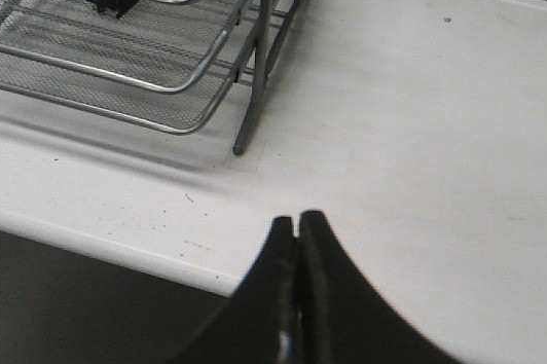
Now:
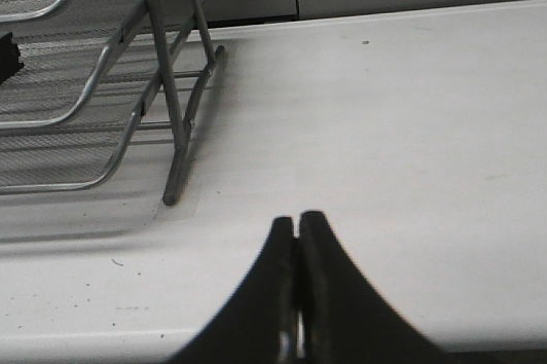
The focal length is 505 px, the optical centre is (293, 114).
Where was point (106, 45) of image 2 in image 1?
[224, 30]
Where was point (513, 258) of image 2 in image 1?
[503, 301]
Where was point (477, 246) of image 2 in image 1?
[478, 280]
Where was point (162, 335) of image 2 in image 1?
[217, 276]
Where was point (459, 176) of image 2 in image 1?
[485, 206]
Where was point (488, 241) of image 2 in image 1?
[489, 278]
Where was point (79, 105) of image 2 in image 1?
[192, 83]
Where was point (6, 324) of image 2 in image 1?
[100, 227]
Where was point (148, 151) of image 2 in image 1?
hidden
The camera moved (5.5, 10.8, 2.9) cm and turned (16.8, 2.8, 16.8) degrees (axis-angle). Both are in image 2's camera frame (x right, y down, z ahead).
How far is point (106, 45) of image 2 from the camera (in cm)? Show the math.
Match in image 1: (224, 30)
Lens distortion: small
With the camera's turn undone = (224, 30) rotated by (-16.8, -2.8, -16.8) degrees = (199, 205)
Parallax in y = 205 - 45 = 160 px
Pixels from centre = 205 - 114 = 91 px
Depth = (focal length · move down - pixels from centre · move ahead) / parallax = (505 · 10.8 - 91 · 2.9) / 160 = (5454 - 263.9) / 160 = 5190.1 / 160 = 32.4 cm
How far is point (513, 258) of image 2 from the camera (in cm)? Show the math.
Match in image 1: (503, 301)
Lens distortion: small
With the camera's turn undone = (503, 301) rotated by (-16.8, -2.8, -16.8) degrees = (577, 406)
Parallax in y = 406 - 258 = 148 px
Pixels from centre = 406 - 114 = 292 px
Depth = (focal length · move down - pixels from centre · move ahead) / parallax = (505 · 10.8 - 292 · 2.9) / 148 = (5454 - 846.8) / 148 = 4607.2 / 148 = 31.1 cm
